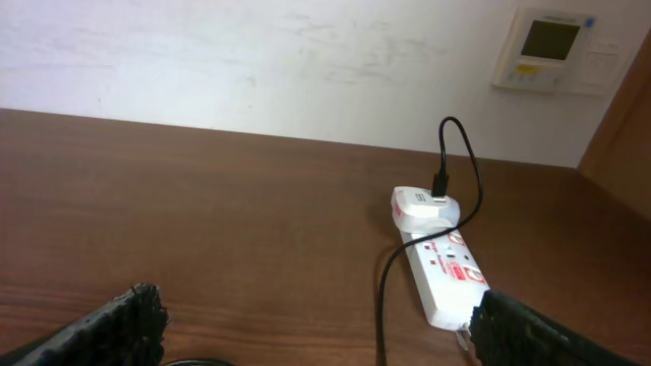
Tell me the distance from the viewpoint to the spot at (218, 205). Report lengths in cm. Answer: 40.6
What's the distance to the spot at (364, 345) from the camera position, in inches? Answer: 10.5
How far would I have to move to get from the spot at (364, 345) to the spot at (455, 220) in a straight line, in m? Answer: 0.171
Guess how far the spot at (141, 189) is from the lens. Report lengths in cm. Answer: 41.7
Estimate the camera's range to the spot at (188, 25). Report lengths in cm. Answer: 51.9
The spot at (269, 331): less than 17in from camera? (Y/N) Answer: Y.
